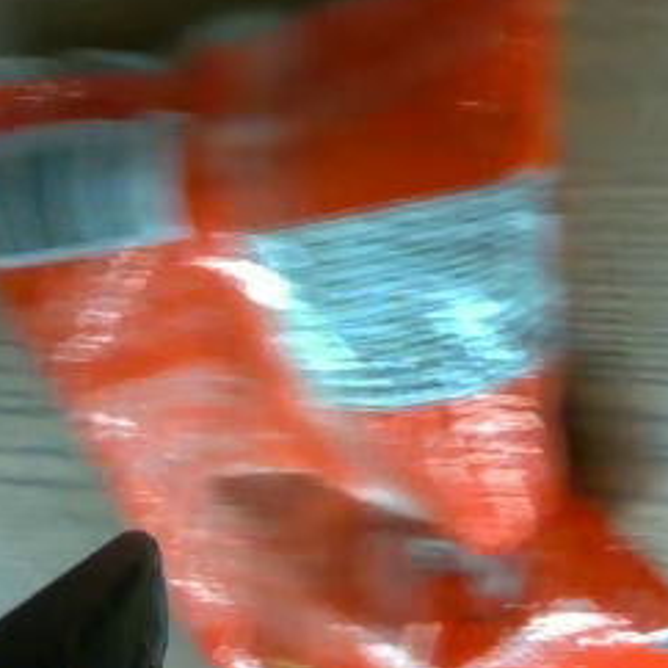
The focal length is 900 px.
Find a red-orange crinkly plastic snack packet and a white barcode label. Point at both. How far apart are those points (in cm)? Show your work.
Red-orange crinkly plastic snack packet: pixel (249, 216), depth: about 12.2 cm
White barcode label: pixel (73, 183), depth: about 12.9 cm
Difference across the image: about 2.7 cm
Depth difference = 12.9 - 12.2 = 0.7 cm
Distance = sqrt(difference across the image^2 + depth difference^2) = sqrt(2.7^2 + 0.7^2) = 2.8 cm
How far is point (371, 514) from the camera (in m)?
0.153
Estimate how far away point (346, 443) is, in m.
0.142
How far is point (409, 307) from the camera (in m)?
0.127
